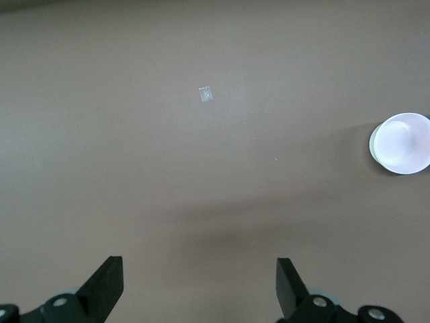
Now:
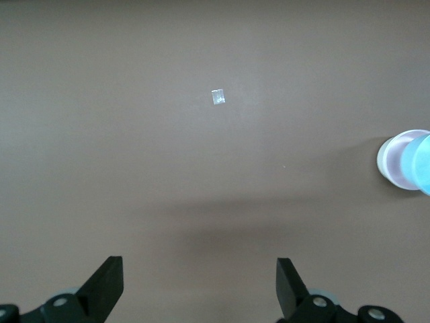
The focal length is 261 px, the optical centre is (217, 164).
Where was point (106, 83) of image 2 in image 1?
[95, 88]
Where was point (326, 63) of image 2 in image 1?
[311, 53]
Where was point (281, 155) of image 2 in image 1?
[272, 147]
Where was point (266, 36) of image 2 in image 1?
[249, 30]
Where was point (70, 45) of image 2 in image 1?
[59, 54]
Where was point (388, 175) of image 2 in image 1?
[381, 161]
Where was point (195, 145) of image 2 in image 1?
[186, 143]
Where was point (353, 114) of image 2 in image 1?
[342, 101]
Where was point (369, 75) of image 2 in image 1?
[355, 61]
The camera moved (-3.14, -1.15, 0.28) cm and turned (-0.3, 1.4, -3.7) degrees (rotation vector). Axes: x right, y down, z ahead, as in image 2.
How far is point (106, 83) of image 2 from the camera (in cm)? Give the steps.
Same point in image 1: (95, 88)
Lens distortion: small
Corrected for the turn = (95, 88) rotated by (0.3, -1.4, 3.7) degrees = (92, 78)
Disparity in x = 92 − 106 = -14 px
Pixels from centre = 92 − 217 = -125 px
Depth = (focal length × move right − pixels from centre × move ahead) ÷ disparity = (261 × (-3.14) − (-125) × 0.28) ÷ (-14) = (-819.54 − (-35)) ÷ (-14) = -784.54 ÷ (-14) = 56.0 cm
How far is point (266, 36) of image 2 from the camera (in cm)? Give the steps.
Same point in image 1: (249, 30)
Lens distortion: small
Corrected for the turn = (249, 30) rotated by (0.3, -1.4, 3.7) degrees = (251, 31)
Disparity in x = 251 − 266 = -15 px
Pixels from centre = 251 − 217 = 34 px
Depth = (focal length × move right − pixels from centre × move ahead) ÷ disparity = (261 × (-3.14) − 34 × 0.28) ÷ (-15) = (-819.54 − 9.52) ÷ (-15) = -829.06 ÷ (-15) = 55.3 cm
